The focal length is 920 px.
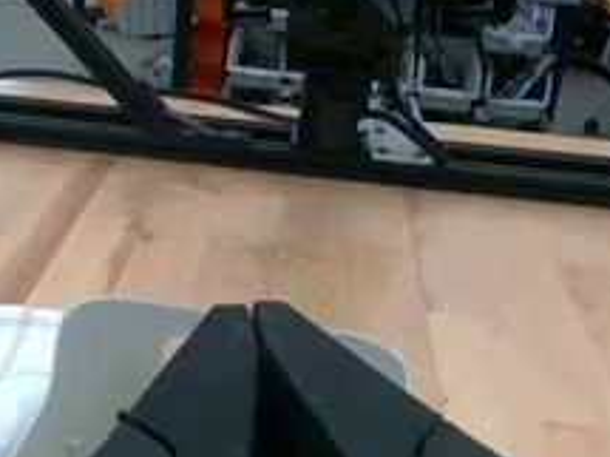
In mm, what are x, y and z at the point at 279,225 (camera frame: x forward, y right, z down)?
(668, -21, -2)

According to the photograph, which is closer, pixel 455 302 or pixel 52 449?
pixel 52 449

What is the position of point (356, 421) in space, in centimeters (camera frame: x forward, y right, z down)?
(7.6, 0.4, 1.5)

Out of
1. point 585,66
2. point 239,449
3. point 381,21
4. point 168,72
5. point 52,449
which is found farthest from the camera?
point 585,66

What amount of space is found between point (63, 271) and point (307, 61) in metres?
0.28

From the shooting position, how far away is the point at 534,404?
0.50 meters

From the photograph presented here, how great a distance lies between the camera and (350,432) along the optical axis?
73 mm

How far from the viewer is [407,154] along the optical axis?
0.78m

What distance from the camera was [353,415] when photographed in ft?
0.25

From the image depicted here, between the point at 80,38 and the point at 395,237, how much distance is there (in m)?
0.29

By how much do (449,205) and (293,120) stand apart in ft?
0.52

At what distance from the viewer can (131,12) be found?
2.82 meters

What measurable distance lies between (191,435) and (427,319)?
1.648ft

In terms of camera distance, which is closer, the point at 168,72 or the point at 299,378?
the point at 299,378

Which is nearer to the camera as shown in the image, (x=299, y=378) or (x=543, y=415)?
(x=299, y=378)

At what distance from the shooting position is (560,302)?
0.61 meters

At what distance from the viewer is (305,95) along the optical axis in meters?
0.74

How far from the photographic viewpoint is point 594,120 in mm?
3425

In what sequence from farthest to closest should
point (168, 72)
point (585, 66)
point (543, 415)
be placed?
1. point (585, 66)
2. point (168, 72)
3. point (543, 415)

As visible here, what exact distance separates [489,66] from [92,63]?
68.77 inches

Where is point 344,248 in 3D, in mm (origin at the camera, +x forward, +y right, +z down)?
(646, 25, 13)

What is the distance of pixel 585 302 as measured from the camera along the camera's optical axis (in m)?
0.61
